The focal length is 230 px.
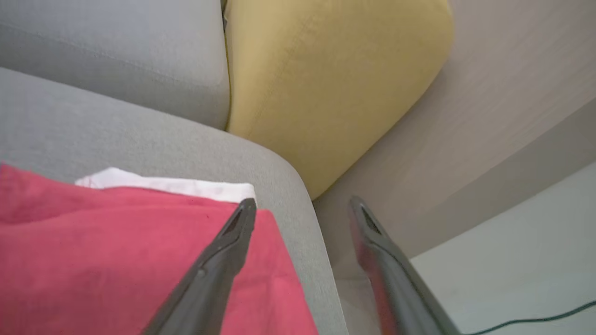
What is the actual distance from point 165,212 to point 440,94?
49.0 centimetres

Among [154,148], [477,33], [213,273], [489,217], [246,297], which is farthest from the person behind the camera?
[489,217]

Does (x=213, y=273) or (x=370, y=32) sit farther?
(x=370, y=32)

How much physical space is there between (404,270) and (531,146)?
0.408m

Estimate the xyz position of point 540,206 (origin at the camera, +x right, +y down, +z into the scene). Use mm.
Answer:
(519, 44, 467)

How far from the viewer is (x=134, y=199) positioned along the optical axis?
160 millimetres

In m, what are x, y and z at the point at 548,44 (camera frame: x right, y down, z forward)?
(0.354, -0.200, 0.298)

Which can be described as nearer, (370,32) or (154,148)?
(154,148)

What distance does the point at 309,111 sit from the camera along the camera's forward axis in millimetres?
423

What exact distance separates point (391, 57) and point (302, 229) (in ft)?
1.023

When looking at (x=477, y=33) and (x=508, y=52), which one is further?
(x=477, y=33)

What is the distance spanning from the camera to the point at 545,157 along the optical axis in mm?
358

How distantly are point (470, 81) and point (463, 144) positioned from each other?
0.368ft

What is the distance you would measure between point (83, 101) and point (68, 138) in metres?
0.077

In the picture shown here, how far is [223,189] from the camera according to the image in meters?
0.221

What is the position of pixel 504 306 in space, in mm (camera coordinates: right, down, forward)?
(459, 270, 487)

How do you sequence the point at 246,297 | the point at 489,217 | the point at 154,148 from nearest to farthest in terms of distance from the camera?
the point at 246,297 → the point at 154,148 → the point at 489,217

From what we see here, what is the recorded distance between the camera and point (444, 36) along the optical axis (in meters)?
0.378

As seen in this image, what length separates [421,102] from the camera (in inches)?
18.06

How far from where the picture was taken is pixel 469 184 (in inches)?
14.69

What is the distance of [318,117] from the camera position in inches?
17.21

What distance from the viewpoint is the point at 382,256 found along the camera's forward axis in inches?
2.95

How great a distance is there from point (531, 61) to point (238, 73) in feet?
1.650
